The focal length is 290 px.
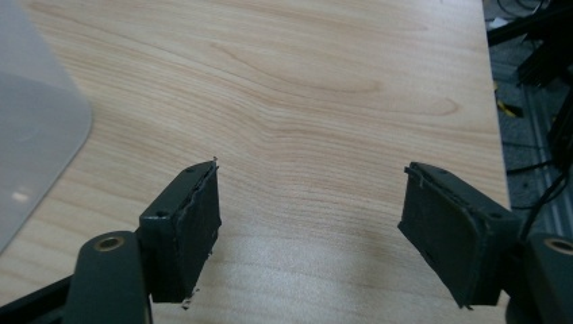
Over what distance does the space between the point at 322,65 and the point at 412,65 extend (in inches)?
2.10

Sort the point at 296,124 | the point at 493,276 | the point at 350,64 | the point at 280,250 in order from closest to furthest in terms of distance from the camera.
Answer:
the point at 493,276
the point at 280,250
the point at 296,124
the point at 350,64

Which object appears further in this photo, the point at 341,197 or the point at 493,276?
the point at 341,197

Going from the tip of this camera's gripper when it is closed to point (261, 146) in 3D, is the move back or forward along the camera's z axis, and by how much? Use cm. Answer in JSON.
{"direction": "forward", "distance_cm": 2.5}

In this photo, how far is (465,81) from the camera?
16.5cm

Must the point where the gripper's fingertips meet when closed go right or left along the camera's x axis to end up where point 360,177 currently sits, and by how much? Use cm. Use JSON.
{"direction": "right", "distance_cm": 2.4}

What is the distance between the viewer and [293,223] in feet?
0.394

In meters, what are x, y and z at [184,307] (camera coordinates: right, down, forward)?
(-0.036, 0.051, 0.103)

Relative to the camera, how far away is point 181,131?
140 millimetres

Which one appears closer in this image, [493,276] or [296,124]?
[493,276]

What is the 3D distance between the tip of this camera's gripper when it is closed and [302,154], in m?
0.026

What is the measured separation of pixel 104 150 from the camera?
13.3 centimetres

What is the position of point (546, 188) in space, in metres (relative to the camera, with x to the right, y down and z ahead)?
(0.744, 0.076, 0.833)

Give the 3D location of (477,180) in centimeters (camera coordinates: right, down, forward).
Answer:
(8.8, 0.9, 13.4)

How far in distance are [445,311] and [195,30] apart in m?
0.188

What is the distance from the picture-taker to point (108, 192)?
0.123m

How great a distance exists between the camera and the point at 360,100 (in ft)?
0.507

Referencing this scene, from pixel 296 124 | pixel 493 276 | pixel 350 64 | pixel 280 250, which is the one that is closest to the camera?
pixel 493 276

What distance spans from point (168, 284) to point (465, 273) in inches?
2.73

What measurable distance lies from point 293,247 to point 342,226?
22mm

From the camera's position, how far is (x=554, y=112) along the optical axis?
98.3 centimetres

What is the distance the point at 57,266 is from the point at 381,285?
4.77 inches

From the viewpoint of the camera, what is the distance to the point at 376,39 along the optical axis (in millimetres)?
179

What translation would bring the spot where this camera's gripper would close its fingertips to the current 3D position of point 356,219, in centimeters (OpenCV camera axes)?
(2.0, 1.8, 1.0)

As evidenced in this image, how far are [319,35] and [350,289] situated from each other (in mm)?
142

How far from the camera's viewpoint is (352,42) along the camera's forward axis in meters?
0.177

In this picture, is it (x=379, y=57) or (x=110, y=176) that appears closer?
(x=110, y=176)
